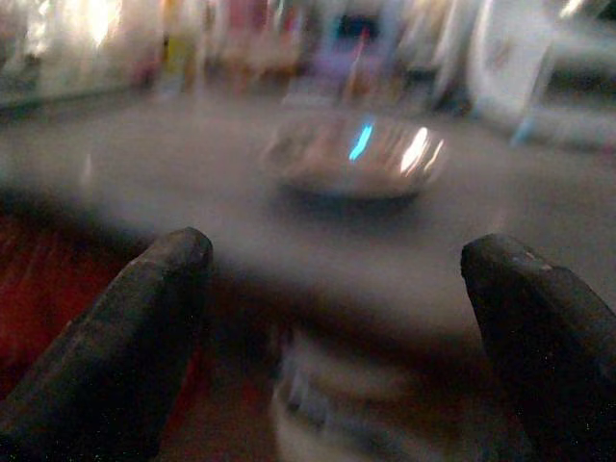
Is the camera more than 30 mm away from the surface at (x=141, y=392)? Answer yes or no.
Yes
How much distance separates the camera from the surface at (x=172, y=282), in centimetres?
7.5 cm
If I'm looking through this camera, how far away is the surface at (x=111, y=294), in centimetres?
6.6 cm
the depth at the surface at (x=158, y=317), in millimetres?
68 mm
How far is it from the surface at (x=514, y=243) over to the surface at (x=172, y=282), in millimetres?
75 mm
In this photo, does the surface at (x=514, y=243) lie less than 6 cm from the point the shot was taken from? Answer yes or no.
No
